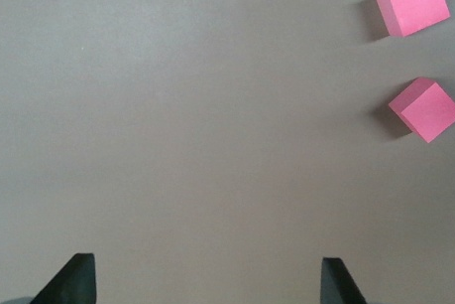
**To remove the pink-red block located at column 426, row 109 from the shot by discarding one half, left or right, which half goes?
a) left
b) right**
b

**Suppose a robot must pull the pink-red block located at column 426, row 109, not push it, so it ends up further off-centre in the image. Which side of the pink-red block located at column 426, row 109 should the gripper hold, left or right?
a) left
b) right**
b

